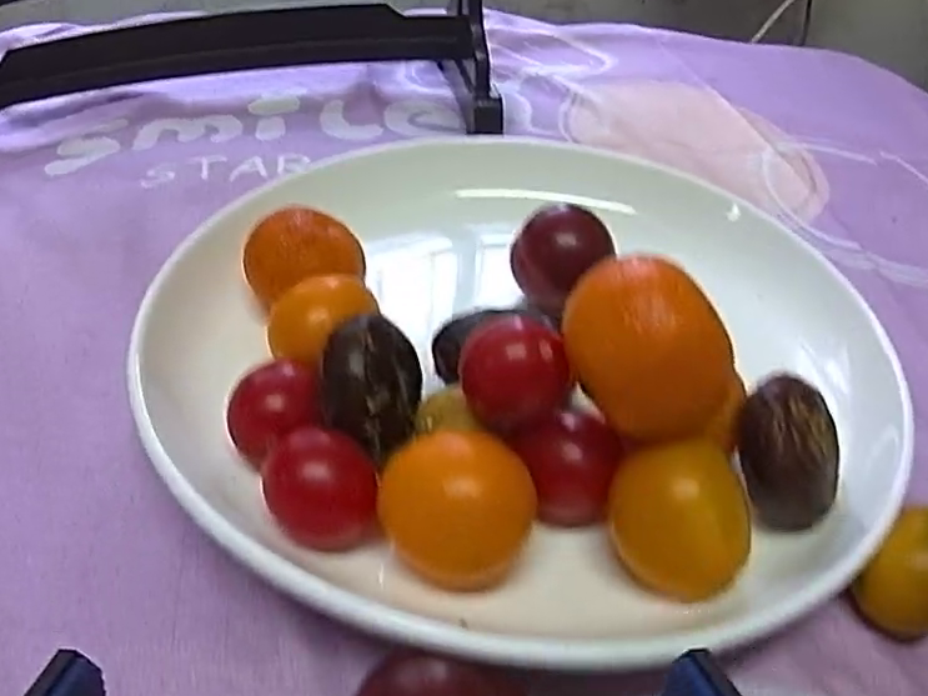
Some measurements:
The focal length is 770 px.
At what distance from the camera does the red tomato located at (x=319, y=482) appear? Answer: Roughly 18.8 cm
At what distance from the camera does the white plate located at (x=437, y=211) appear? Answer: Roughly 31.2 cm
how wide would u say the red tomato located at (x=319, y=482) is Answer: Roughly 2.8 cm
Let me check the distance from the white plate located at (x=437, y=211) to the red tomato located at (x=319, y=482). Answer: Roughly 17.1 cm
